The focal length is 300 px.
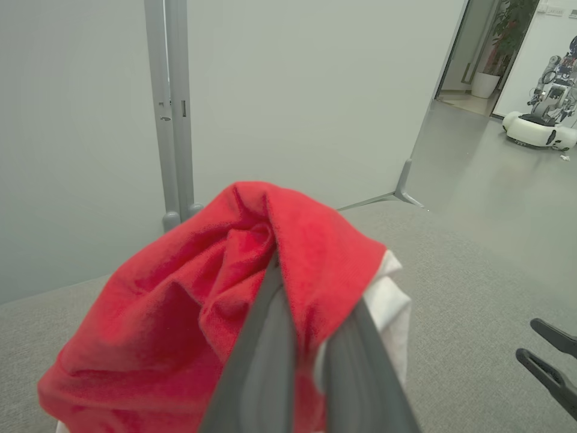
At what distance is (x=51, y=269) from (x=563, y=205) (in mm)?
2208

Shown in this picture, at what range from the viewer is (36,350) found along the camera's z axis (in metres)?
0.270

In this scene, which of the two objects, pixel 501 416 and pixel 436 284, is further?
pixel 436 284

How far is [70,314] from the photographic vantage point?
307 millimetres

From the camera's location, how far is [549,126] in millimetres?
2191

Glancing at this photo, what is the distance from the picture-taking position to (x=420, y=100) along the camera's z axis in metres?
0.981

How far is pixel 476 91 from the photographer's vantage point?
12.266ft

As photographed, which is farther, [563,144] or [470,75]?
[470,75]

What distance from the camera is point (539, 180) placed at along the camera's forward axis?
5.896ft

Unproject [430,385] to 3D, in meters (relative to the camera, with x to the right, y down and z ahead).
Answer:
(0.142, 0.168, 0.287)

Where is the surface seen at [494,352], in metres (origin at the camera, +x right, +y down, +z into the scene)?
(0.239, 0.158, 0.328)

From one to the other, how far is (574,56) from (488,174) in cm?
150.8

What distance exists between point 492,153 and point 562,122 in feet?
3.228

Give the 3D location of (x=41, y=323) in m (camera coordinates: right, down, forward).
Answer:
(-0.245, 0.107, 0.293)

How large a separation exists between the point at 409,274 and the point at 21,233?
64.9 cm

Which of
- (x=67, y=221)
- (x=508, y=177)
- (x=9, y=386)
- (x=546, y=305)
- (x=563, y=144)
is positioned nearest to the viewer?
(x=9, y=386)

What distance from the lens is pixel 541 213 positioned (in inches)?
55.66

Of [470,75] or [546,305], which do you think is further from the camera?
[470,75]

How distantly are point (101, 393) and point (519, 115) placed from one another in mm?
3287

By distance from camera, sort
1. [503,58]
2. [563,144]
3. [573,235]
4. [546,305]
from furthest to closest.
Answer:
[503,58], [563,144], [573,235], [546,305]

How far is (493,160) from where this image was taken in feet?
6.604

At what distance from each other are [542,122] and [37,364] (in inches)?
123.18

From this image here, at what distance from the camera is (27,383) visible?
245 mm
